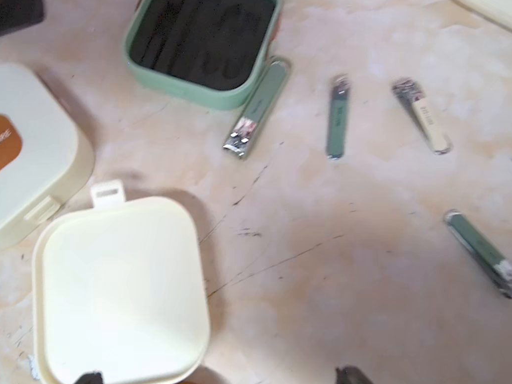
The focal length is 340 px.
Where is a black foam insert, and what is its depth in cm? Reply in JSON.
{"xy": [201, 33], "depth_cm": 27.2}
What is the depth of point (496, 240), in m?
0.221
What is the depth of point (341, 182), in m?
0.239
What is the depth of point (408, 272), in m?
0.219
